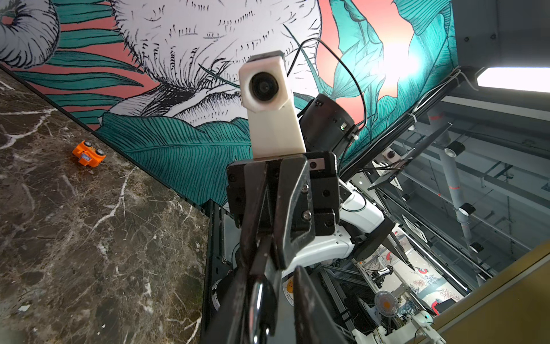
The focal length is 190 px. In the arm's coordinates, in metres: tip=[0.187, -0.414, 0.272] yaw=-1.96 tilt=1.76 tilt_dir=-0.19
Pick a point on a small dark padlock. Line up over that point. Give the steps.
Small dark padlock: pixel (270, 297)
Going straight down, the gripper lands at: (267, 277)
Offset right in the image: about 0.001 m
Offset up in the image: about -0.011 m
Image right, in the arm's axes = (cos(yaw), sin(yaw)) = (cos(-1.96), sin(-1.96)) = (-0.379, -0.925)
Image up, in the arm's axes = (-sin(yaw), cos(yaw)) = (0.925, -0.379)
Move = offset right * image right + offset up * image up = 0.001 * (-0.379, -0.925) + (-0.011) * (0.925, -0.379) = (-0.011, 0.003) m
Target = tip + move = (0.187, -0.414) + (-0.011, 0.003) = (0.176, -0.411) m
Length of the move = sqrt((-0.011)^2 + 0.003^2) = 0.011 m
Lined up to begin with (within 0.02 m)? 0.011 < 0.02, so yes
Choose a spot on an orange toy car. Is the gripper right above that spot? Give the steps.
Orange toy car: pixel (89, 153)
Going straight down, the gripper lands at: (267, 277)
Offset right in the image: about -0.243 m
Offset up in the image: about 0.277 m
Image right, in the arm's axes = (cos(yaw), sin(yaw)) = (cos(-1.96), sin(-1.96)) = (-0.379, -0.925)
Image up, in the arm's axes = (-sin(yaw), cos(yaw)) = (0.925, -0.379)
Move = offset right * image right + offset up * image up = -0.243 * (-0.379, -0.925) + 0.277 * (0.925, -0.379) = (0.348, 0.120) m
Target = tip + move = (0.187, -0.414) + (0.348, 0.120) = (0.535, -0.294) m
Length of the move = sqrt(0.348^2 + 0.120^2) = 0.368 m
Lined up (within 0.02 m)? 0.368 >= 0.02, so no
